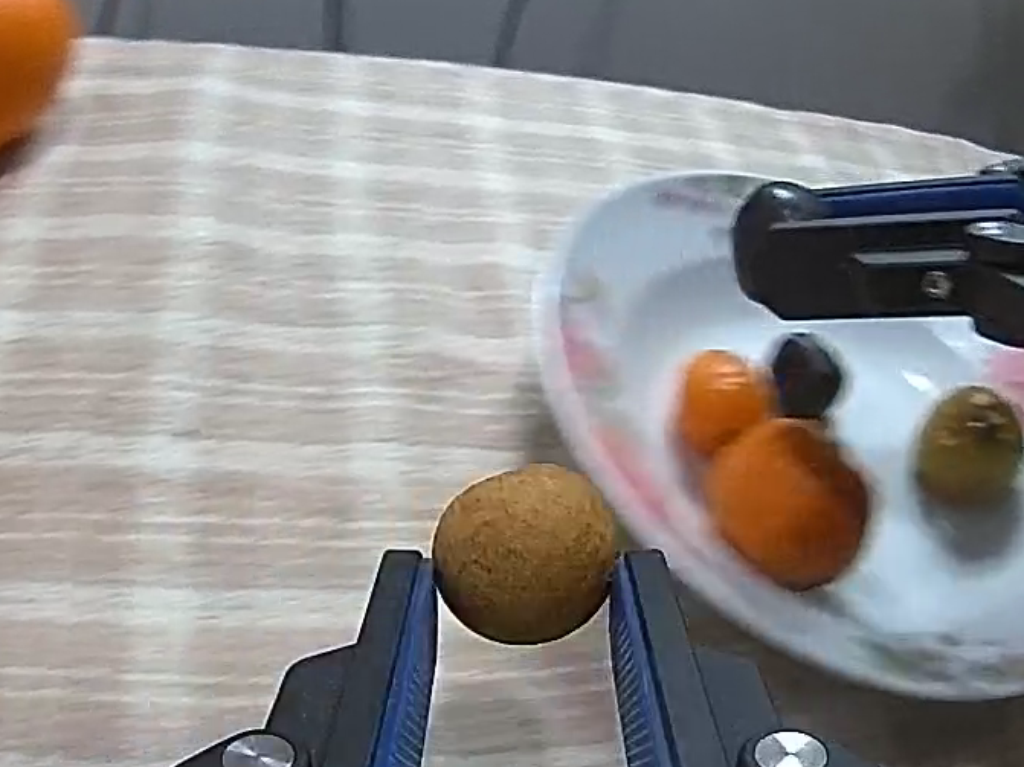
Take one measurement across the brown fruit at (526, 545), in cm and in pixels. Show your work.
Actual size ≈ 2.4 cm
Opposite edges: (503, 473), (558, 640)
Size in pixels = √((558 − 503)² + (640 − 473)²) = 176 px
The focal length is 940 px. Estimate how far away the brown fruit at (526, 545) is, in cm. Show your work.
Depth = focal length × actual size / size in pixels = 940 × 2.4 / 176 = 12.8 cm
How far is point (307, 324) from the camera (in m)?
0.240
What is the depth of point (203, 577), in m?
0.180
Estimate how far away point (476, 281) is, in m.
0.270
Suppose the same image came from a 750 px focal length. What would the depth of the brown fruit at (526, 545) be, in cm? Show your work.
Depth = focal length × actual size / size in pixels = 750 × 2.4 / 176 = 10.2 cm
